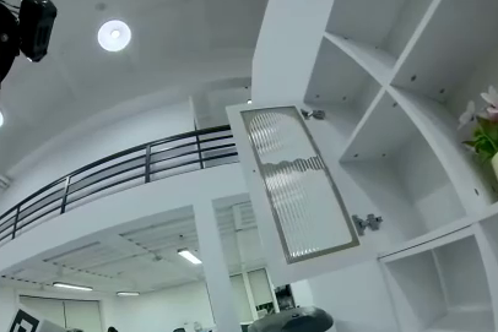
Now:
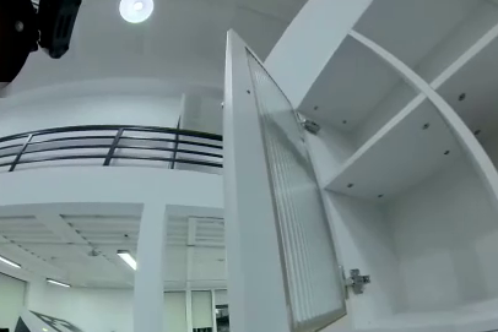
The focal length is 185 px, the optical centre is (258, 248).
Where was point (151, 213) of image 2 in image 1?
[201, 210]
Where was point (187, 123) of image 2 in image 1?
[201, 121]
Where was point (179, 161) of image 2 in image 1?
[206, 159]
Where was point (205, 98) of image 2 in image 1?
[210, 92]
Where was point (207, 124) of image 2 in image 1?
[219, 115]
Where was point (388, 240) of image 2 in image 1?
[397, 187]
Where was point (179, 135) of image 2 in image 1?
[199, 135]
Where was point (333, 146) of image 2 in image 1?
[339, 123]
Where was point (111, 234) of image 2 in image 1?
[167, 238]
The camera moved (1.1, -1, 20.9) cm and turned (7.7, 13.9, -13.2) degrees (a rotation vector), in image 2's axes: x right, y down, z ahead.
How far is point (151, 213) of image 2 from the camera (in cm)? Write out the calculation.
In image 1: (201, 210)
Lens distortion: too large to triangulate
Estimated depth ≈ 157.2 cm
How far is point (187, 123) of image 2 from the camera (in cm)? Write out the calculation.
In image 1: (201, 121)
Lens distortion: too large to triangulate
Estimated depth ≈ 306.4 cm
